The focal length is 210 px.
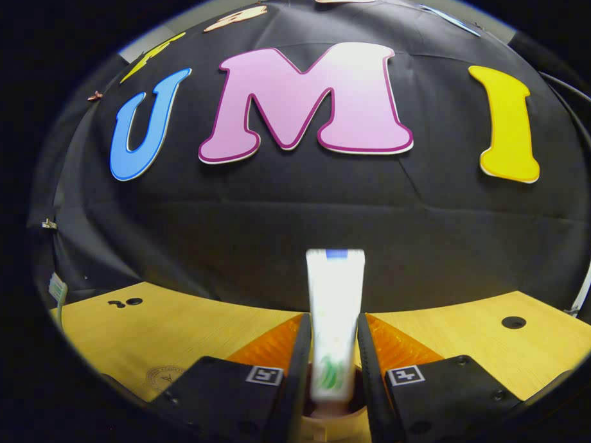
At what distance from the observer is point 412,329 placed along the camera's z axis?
0.258 meters

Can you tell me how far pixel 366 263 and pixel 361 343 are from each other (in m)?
0.248

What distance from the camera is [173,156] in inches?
14.09

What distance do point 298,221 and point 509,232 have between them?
16.03 inches

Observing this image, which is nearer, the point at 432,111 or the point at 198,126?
the point at 432,111

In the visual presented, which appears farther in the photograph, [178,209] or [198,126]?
[178,209]

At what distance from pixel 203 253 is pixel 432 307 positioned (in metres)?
0.489

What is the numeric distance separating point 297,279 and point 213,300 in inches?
9.76

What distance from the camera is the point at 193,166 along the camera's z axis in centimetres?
35.2

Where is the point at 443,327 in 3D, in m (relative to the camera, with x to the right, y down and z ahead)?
(0.236, 0.204, 0.234)

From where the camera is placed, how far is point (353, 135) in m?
0.280

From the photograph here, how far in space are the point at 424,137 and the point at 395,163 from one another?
0.076 metres

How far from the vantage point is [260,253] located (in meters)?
0.371

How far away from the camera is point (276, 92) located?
11.33 inches

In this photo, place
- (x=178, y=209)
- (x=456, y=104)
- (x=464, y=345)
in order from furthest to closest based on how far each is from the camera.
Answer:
(x=178, y=209)
(x=456, y=104)
(x=464, y=345)

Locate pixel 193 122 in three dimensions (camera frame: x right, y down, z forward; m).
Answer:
(-0.212, -0.216, 0.330)

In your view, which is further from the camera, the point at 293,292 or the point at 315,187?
the point at 293,292

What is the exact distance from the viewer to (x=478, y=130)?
0.720 ft

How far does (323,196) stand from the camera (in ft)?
1.032

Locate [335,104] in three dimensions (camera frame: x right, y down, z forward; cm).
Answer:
(5.5, -21.1, 27.6)

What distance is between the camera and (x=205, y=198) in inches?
14.37

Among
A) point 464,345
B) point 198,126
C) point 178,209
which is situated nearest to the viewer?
point 464,345

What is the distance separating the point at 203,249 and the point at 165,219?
132mm
